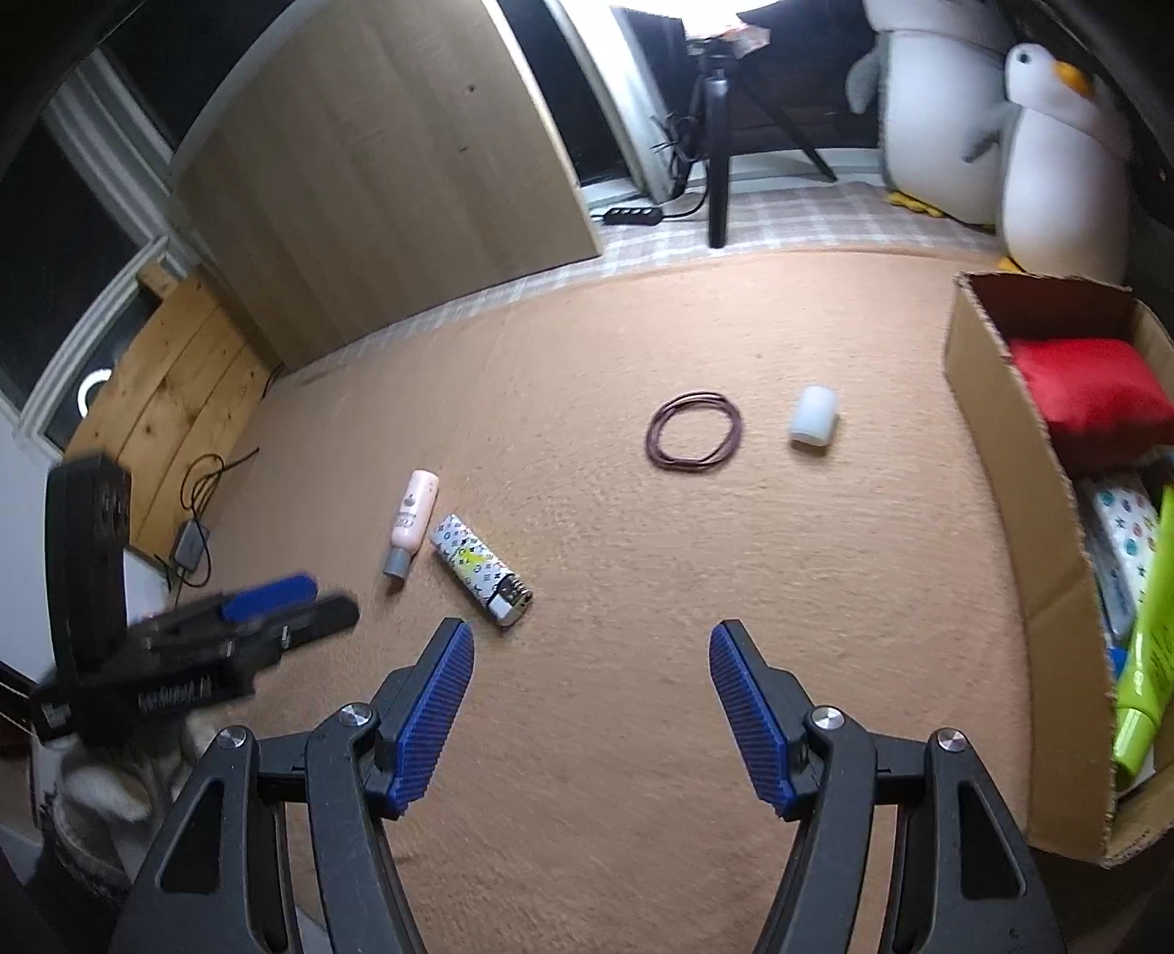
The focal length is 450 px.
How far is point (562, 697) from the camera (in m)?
0.193
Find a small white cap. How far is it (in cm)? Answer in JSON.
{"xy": [813, 415], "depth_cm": 19.9}
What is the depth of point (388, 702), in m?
0.080
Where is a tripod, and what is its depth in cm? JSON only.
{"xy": [716, 133], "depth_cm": 26.0}
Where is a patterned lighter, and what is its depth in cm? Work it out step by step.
Location: (481, 569)
Edge pixels: (463, 588), (495, 555)
Size in pixels = √((495 - 463)² + (588 - 555)²) = 46 px
True size ≈ 2.5 cm
Depth = focal length × true size / size in pixels = 450 × 2.5 / 46 = 24.5 cm
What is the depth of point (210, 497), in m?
0.527
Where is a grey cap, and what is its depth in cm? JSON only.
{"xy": [398, 563], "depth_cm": 25.9}
